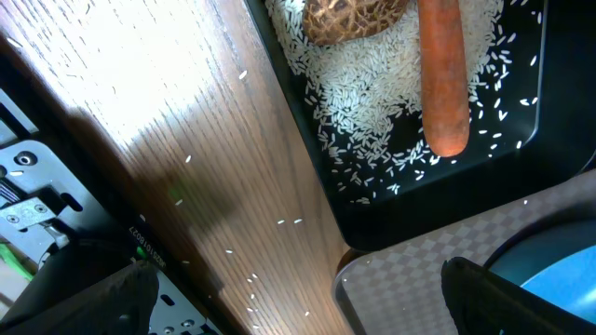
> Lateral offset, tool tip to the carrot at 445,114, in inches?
right by 3.6
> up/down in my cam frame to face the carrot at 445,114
up
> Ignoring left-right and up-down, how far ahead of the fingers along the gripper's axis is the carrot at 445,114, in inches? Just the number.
4.5
